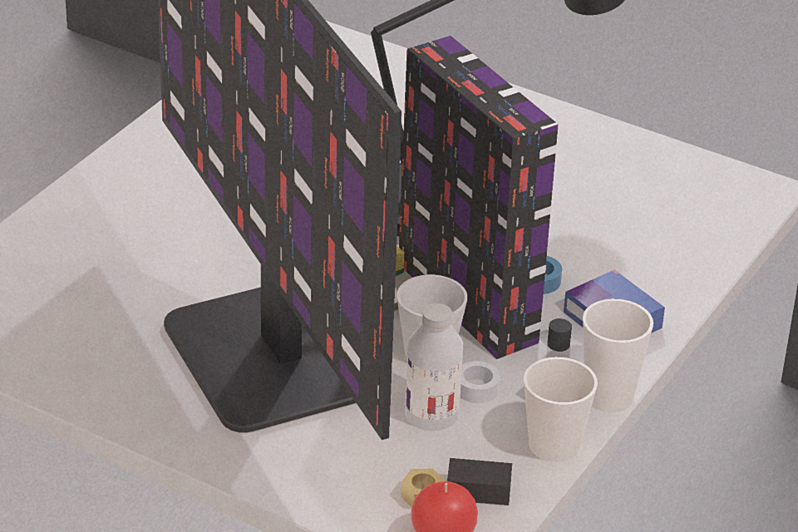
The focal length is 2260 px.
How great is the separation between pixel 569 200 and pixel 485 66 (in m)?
0.359

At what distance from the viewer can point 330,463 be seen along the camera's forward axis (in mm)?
2329

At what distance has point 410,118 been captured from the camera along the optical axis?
2475 millimetres

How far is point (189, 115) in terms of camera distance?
98.29 inches

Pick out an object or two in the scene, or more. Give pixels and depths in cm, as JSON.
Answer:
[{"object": "cap", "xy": [559, 335], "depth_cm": 247.4}, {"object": "box", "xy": [482, 479], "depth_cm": 227.6}]

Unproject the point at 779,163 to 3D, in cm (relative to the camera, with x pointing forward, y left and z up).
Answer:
(443.3, -74.7, 20.2)

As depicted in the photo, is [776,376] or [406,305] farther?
[776,376]

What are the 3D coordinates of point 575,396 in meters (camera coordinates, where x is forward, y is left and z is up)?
(2.351, -0.184, -0.136)

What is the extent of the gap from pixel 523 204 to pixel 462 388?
0.692 feet

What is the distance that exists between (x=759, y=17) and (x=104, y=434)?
2845mm

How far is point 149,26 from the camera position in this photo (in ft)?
15.147

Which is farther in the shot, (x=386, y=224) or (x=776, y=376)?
(x=776, y=376)

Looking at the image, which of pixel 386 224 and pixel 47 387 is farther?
pixel 47 387

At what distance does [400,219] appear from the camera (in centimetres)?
256.8

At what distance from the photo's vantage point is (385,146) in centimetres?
198.0

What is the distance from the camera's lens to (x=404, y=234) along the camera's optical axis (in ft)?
8.437

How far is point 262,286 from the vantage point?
2.434m

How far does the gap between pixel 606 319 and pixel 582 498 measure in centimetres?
127.5
